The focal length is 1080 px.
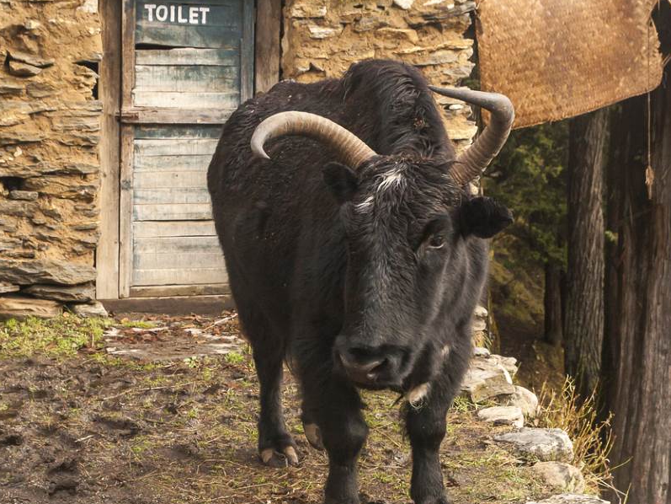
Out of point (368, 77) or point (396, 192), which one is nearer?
point (396, 192)

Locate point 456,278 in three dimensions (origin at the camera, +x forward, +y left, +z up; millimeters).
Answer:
(4159, -462, -101)

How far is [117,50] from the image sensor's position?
8.03 m

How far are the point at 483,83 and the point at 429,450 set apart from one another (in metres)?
3.62

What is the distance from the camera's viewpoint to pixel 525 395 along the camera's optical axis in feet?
21.8

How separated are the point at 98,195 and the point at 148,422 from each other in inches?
100

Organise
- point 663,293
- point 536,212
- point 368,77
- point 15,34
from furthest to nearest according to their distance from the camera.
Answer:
point 536,212, point 663,293, point 15,34, point 368,77

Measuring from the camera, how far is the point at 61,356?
706 centimetres

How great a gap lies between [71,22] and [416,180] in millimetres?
4326

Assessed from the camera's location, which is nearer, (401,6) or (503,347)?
(401,6)

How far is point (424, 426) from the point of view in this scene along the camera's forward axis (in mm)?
4427

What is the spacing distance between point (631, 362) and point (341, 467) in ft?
17.9

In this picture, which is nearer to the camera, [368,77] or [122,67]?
[368,77]

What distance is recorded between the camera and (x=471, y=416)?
6.11m

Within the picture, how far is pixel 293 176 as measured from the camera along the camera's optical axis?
188 inches

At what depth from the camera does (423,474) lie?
177 inches

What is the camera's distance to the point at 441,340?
4205 millimetres

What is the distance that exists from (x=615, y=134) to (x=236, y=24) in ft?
11.1

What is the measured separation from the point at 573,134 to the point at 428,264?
697 centimetres

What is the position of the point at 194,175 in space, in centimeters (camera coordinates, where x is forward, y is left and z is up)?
(833, 110, 59)

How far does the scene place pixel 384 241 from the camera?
12.4ft

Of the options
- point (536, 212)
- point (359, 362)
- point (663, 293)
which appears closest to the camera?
point (359, 362)

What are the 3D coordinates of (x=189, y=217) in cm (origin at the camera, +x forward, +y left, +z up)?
(835, 114, 27)
